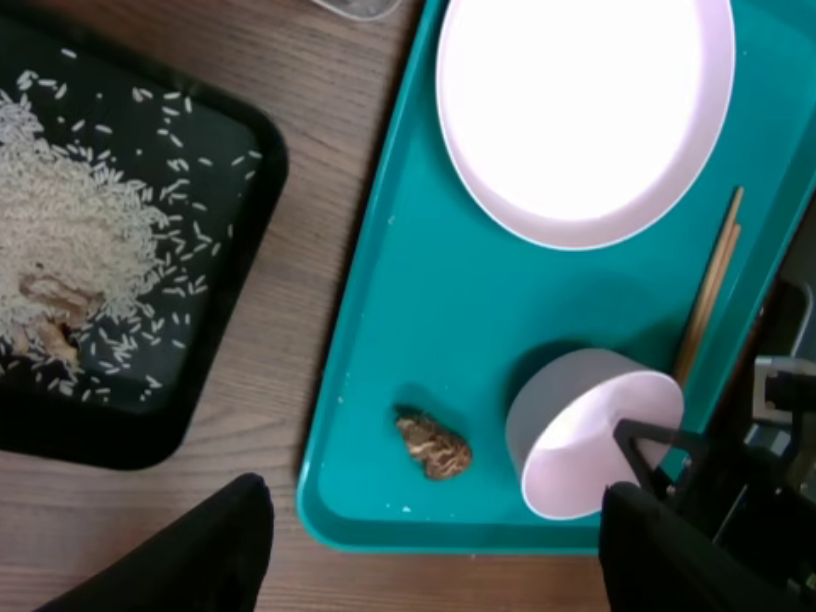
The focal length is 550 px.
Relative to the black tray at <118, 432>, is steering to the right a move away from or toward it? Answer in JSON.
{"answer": "away from"}
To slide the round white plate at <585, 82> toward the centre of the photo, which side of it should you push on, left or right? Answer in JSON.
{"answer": "right"}
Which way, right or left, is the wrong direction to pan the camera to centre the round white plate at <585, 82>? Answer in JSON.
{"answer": "left"}
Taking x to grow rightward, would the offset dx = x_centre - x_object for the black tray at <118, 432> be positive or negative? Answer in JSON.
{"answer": "positive"}
